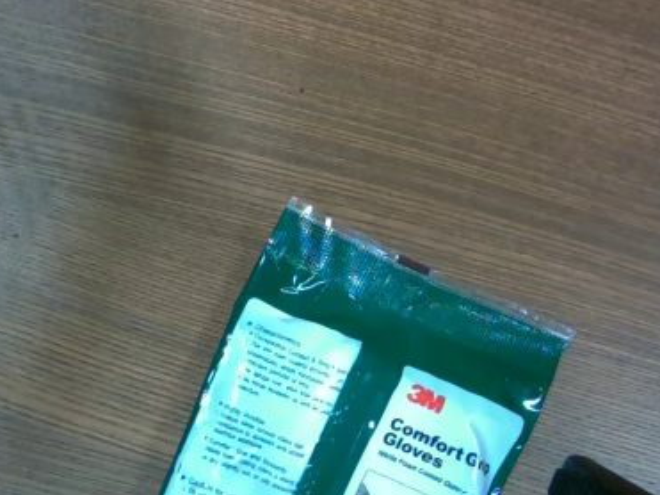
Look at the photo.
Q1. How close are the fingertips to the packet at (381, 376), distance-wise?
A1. 15.7 cm

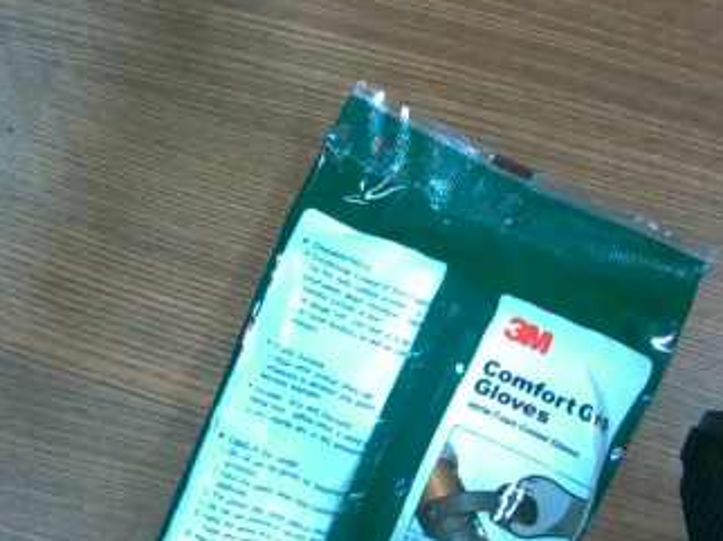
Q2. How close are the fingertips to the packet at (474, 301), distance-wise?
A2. 15.7 cm

